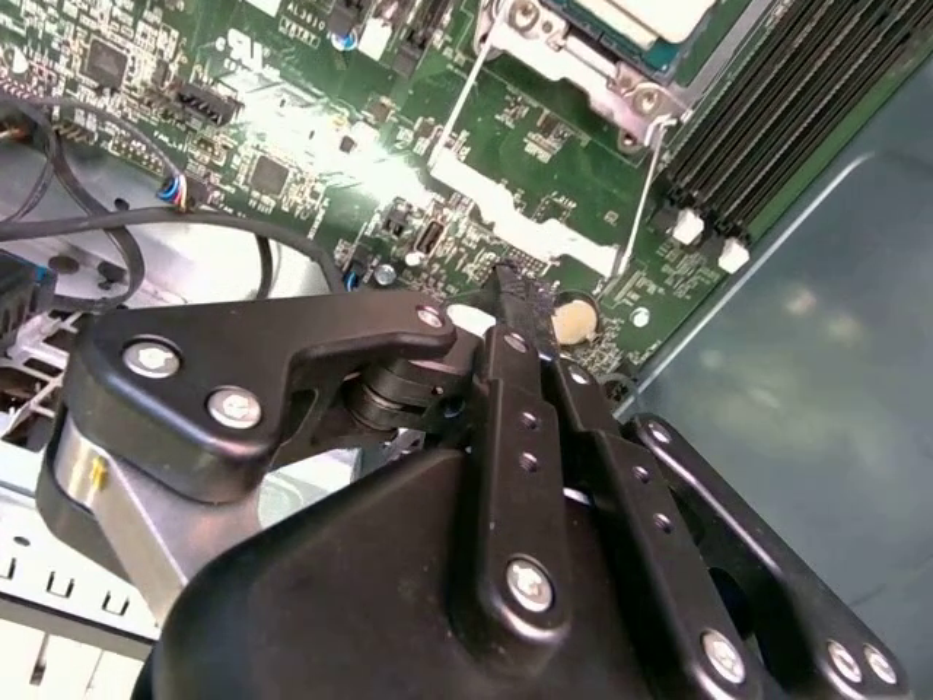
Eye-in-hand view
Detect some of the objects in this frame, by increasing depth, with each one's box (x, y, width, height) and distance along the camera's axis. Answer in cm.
1. black cable: [0, 93, 182, 83]; 18.2 cm
2. black square chip: [83, 38, 45, 51]; 18.3 cm
3. black memory slot: [691, 0, 182, 201]; 18.3 cm
4. black memory slot: [668, 1, 154, 183]; 18.4 cm
5. black memory slot: [703, 0, 214, 219]; 18.7 cm
6. black cable: [1, 104, 59, 118]; 18.9 cm
7. green motherboard: [0, 0, 932, 373]; 19.1 cm
8. black square chip: [249, 155, 41, 42]; 20.2 cm
9. black cable: [52, 147, 94, 167]; 20.3 cm
10. black cable: [255, 235, 19, 65]; 22.0 cm

